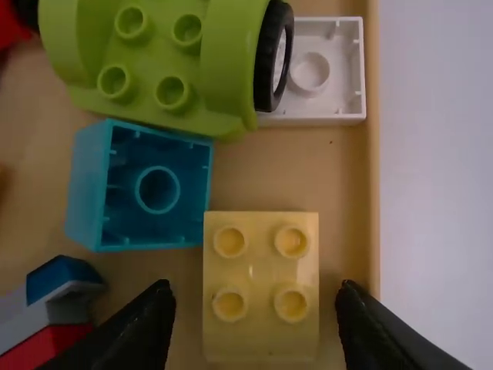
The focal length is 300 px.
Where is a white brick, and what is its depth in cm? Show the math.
Position in the image: (339, 69)
Opposite edges: (309, 17), (312, 124)
Size in the image = sqrt((312 - 309)^2 + (124 - 17)^2) = 107 px
Physical size ≈ 3.3 cm
Depth = focal length * physical size / size in the image = 300 * 3.3 / 107 = 9.3 cm
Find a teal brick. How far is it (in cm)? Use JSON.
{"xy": [157, 190], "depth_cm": 8.7}
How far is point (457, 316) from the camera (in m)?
0.102
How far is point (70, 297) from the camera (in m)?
0.092
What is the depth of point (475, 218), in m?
0.104
